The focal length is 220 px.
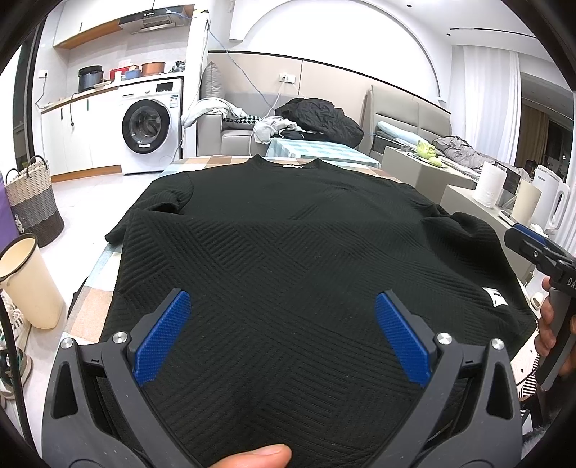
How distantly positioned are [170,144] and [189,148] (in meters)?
0.231

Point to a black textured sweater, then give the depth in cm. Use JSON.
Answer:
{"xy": [288, 252], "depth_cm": 30.1}

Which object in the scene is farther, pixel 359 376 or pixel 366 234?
pixel 366 234

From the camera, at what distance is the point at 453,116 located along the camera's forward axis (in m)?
2.905

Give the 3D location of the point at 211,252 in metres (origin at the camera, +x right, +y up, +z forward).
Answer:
(-0.088, -0.032, 0.268)

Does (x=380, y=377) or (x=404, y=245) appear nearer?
(x=380, y=377)

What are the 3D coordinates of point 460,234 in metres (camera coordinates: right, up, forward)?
(0.333, -0.015, 0.316)

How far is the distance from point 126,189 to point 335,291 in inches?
81.98

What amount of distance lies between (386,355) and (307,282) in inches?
5.13

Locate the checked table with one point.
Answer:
(90,310)

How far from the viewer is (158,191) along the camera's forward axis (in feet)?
1.356

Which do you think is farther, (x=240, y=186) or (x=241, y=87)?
(x=241, y=87)

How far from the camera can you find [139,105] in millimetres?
1596

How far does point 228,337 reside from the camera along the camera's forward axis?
18.9 cm

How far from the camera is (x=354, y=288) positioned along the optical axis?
0.268 m

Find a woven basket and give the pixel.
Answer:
[32, 202]

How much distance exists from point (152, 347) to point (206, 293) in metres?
0.164

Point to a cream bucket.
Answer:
(29, 281)

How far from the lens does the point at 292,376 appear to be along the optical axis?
0.531 feet

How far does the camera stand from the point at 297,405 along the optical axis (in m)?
0.138

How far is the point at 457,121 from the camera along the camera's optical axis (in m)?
2.909
